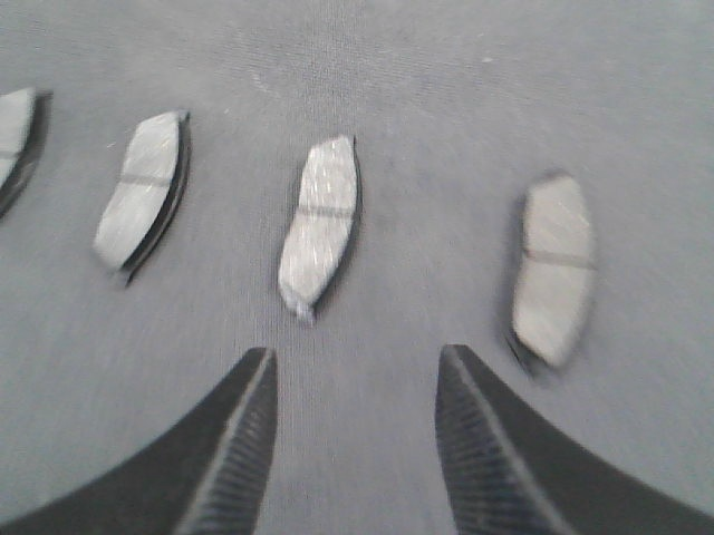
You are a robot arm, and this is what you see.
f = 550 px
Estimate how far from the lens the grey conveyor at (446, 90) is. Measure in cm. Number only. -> 33.4
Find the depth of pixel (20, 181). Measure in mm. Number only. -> 343
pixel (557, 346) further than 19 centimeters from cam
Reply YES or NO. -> YES
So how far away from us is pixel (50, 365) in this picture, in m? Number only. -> 0.304
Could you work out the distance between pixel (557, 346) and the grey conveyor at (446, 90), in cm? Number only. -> 16.4
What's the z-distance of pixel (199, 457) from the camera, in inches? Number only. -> 2.9
